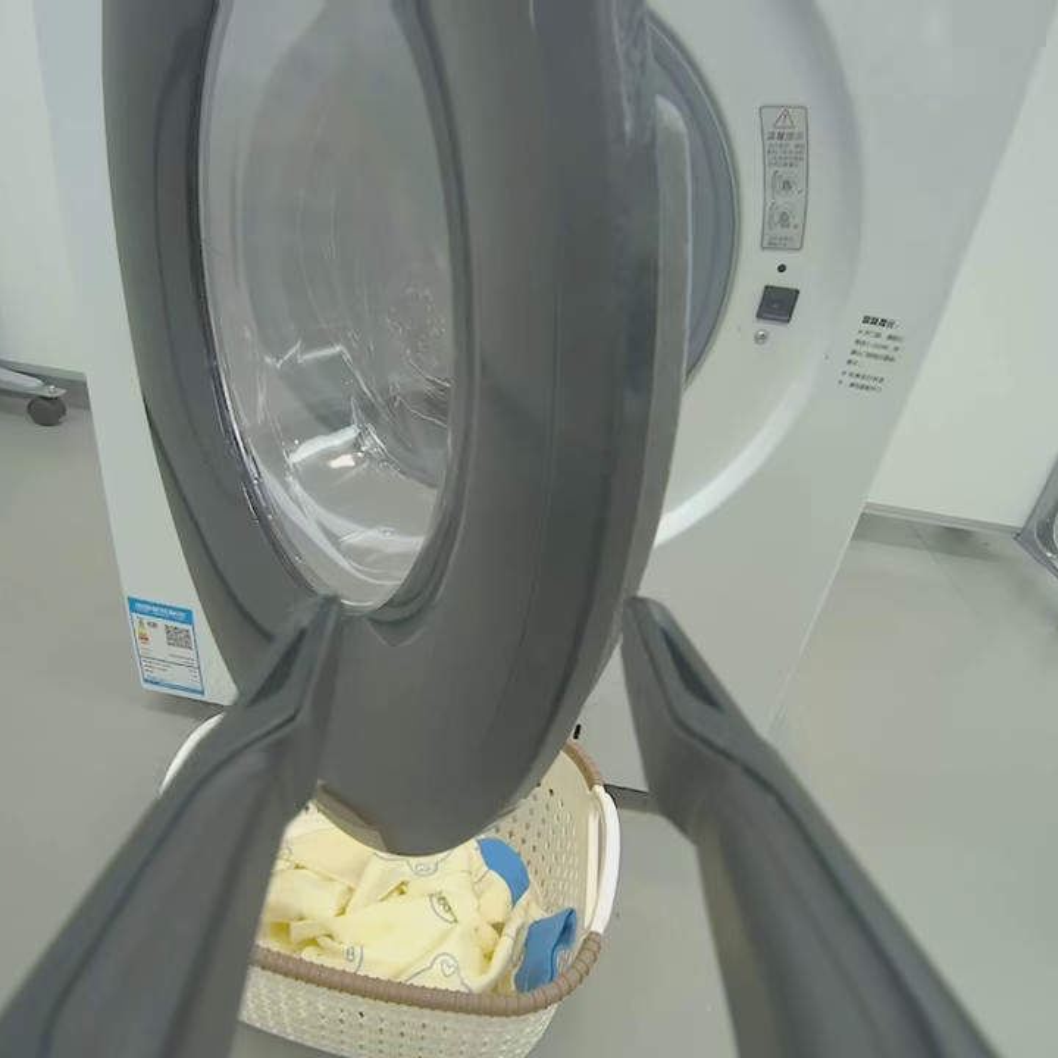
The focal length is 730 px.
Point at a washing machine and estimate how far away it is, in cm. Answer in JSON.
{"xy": [498, 369], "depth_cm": 13.9}
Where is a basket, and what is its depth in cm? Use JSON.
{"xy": [354, 1016], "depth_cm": 39.3}
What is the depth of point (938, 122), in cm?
38.0
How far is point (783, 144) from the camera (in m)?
0.410
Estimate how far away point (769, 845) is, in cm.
6.9
